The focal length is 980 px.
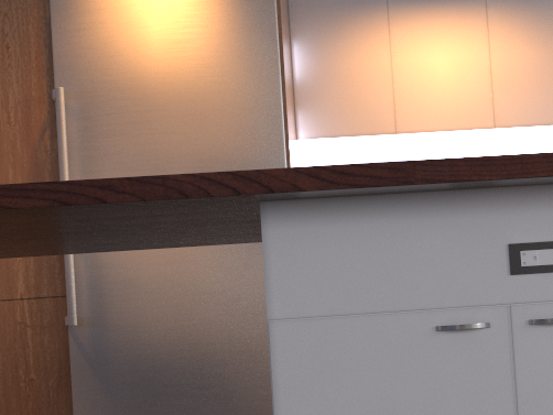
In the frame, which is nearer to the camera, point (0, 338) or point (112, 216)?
point (112, 216)

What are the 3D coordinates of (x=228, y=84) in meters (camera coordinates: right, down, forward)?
(-0.20, -0.52, 4.25)

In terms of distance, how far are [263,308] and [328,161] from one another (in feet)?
3.78

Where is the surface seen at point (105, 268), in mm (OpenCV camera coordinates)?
(-707, 258, 4214)

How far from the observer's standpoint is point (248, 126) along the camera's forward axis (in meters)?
4.23

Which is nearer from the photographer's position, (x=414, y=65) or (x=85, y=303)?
(x=85, y=303)

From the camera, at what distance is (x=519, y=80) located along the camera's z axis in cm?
475

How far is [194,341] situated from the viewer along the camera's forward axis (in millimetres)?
4132

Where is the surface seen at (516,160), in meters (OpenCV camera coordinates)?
(0.48, -0.10, 1.95)

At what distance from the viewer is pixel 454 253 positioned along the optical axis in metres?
2.06

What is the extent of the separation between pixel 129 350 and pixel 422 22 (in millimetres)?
2115

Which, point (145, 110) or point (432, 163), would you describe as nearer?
point (432, 163)

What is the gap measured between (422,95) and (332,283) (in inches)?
113

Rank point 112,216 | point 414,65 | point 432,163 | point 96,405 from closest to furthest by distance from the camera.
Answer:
point 432,163 → point 112,216 → point 96,405 → point 414,65

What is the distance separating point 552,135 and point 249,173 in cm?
331

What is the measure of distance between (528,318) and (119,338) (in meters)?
2.47

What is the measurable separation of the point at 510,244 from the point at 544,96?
2880mm

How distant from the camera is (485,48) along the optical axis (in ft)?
15.7

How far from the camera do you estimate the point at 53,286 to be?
4282mm

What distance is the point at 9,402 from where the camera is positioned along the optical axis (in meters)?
4.24

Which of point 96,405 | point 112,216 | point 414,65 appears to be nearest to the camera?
point 112,216

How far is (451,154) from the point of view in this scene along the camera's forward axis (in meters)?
4.98

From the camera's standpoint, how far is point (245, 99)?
4.24m
